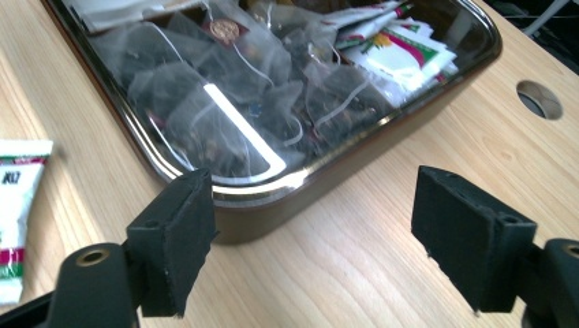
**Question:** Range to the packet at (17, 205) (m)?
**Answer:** 0.146 m.

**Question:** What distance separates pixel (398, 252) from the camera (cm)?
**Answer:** Estimated at 18.6 cm.

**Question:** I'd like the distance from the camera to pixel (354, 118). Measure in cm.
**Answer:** Roughly 16.4 cm from the viewpoint.

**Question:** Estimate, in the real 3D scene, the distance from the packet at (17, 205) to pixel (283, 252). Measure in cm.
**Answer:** About 13.7 cm apart.

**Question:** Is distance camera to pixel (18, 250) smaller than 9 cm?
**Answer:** No.

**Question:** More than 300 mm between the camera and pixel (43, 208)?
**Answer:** No.

